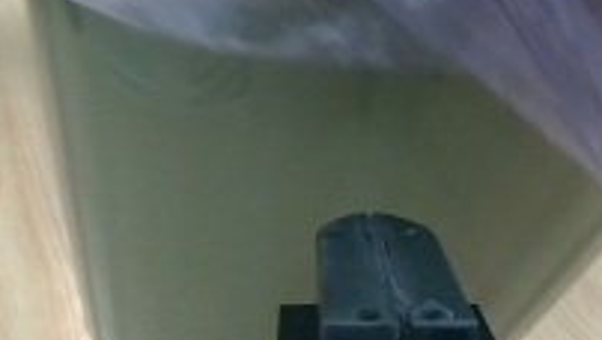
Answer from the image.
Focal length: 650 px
Tell me which of the spot at x=31, y=93 and the spot at x=311, y=219 is more distant from the lens.
(A) the spot at x=31, y=93
(B) the spot at x=311, y=219
(A)
Tell me the distance from the viewpoint to the bin wall near x=251, y=186.
(A) 9.7 inches
(B) 5.2 inches
(B)
Depth to the spot at x=58, y=278, please.
(A) 5.8 inches
(B) 9.6 inches
(B)
the depth at the spot at x=7, y=219?
(A) 6.1 inches
(B) 3.6 inches
(C) 10.4 inches
(D) 2.1 inches
(C)
Estimate how far from the lens the spot at x=248, y=326 is.
(A) 28.6 inches
(B) 6.1 inches
(C) 13.3 inches
(D) 2.9 inches
(B)
